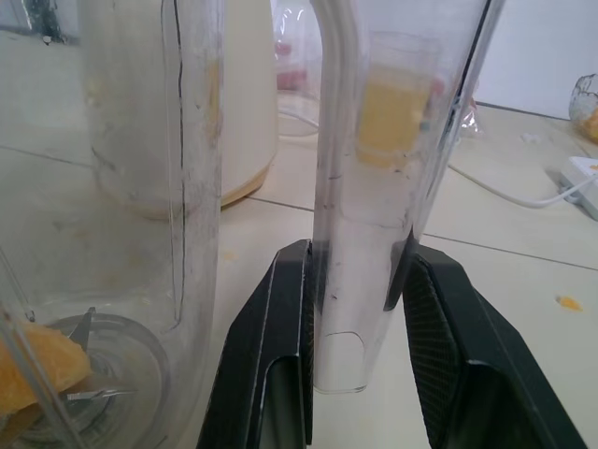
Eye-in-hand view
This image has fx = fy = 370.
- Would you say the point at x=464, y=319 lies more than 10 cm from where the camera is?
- No
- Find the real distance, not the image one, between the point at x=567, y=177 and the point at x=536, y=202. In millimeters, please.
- About 66 mm
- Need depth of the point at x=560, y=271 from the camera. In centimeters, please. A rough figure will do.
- About 26 cm
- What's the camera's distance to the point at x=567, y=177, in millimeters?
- About 361 mm
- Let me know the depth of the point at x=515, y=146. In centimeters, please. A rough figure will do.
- About 45 cm
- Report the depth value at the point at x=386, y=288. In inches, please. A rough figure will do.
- About 3 in
